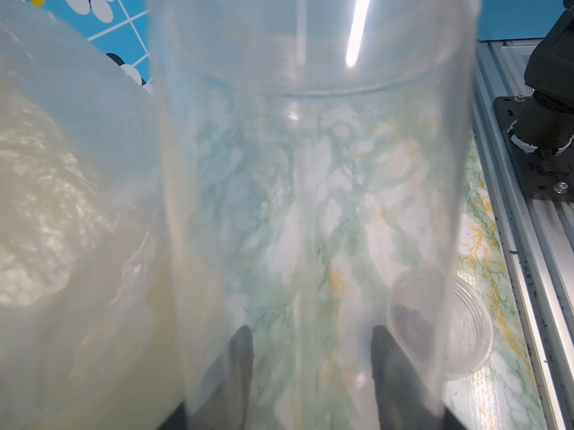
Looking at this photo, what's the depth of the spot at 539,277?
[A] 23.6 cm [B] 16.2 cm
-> A
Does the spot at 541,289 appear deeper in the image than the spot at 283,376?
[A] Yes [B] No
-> A
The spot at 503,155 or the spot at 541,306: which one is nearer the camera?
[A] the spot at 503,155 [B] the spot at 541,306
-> B
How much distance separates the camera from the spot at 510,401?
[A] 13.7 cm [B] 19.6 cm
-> B
